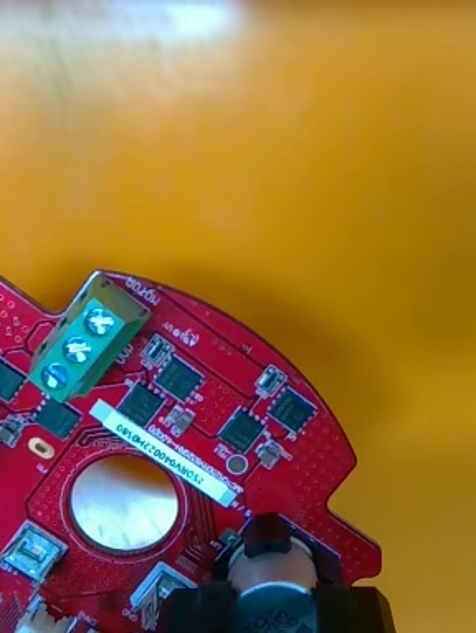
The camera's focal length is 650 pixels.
the spot at (354, 73) range from camera ... 11.3 cm
the spot at (220, 159) camera depth ... 12.0 cm
the spot at (271, 574) distance to camera ... 10.4 cm
nearest pick (the spot at (361, 499), the spot at (7, 359)) ... the spot at (7, 359)
3D distance between the spot at (7, 359) and the spot at (271, 574) ... 5.5 cm
the spot at (197, 346) depth ... 10.6 cm
the spot at (220, 159) ↔ the spot at (361, 499) distance ... 8.1 cm
